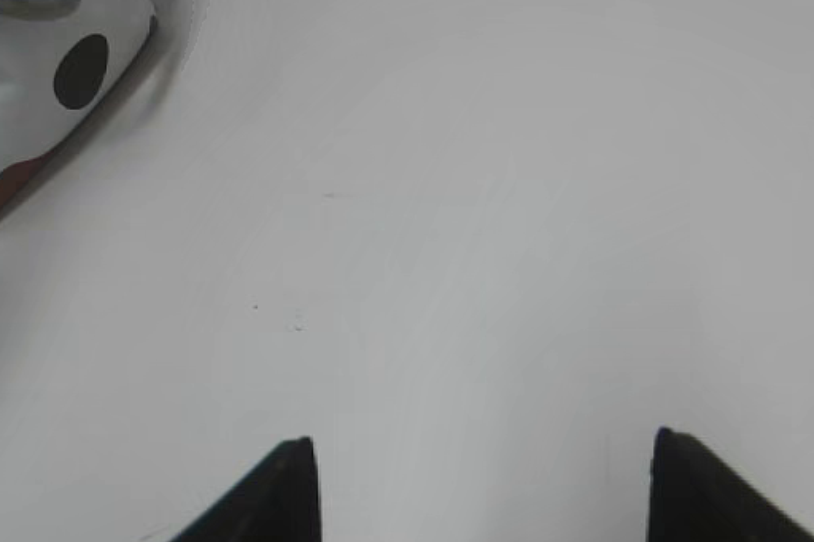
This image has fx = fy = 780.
Input: How far laterally do the gripper fingers have to travel to be aligned with the grey strap handle at column 32, row 7?
Output: 22.2cm left
Input: In the wrist camera image, does the gripper need to move up or down to point straight at the grey strap handle at column 32, row 7?
Output: up
